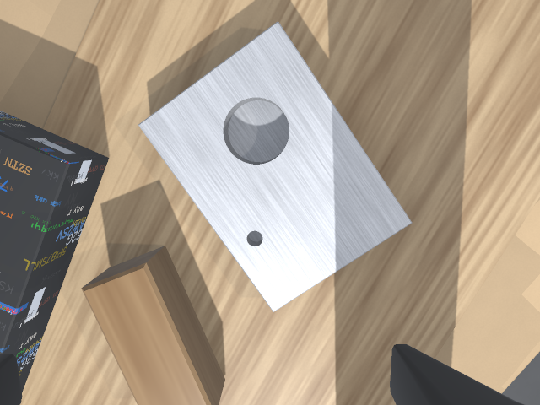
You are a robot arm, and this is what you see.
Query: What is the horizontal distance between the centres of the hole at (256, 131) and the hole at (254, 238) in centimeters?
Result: 4.8
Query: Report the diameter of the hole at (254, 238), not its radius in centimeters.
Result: 0.7
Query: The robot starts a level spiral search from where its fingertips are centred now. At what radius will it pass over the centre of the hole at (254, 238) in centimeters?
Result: 0.3
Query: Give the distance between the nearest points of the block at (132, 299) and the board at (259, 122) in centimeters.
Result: 2.9
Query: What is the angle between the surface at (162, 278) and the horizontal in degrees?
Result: 90
